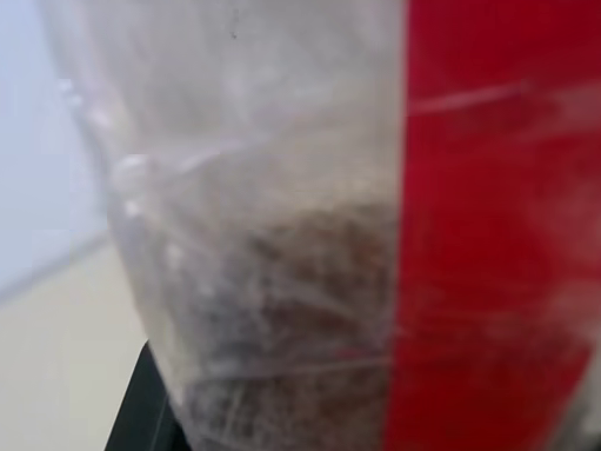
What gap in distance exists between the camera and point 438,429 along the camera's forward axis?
82mm

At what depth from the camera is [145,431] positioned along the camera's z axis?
6.4 centimetres

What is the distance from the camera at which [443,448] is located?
79 millimetres

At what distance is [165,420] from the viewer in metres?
0.064

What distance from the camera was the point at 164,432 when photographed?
6.3cm
